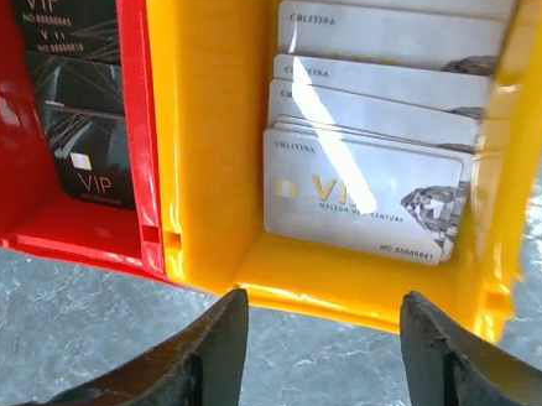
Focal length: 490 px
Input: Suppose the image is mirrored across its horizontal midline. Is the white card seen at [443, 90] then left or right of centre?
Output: right
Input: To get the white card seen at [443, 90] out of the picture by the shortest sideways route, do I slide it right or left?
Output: right
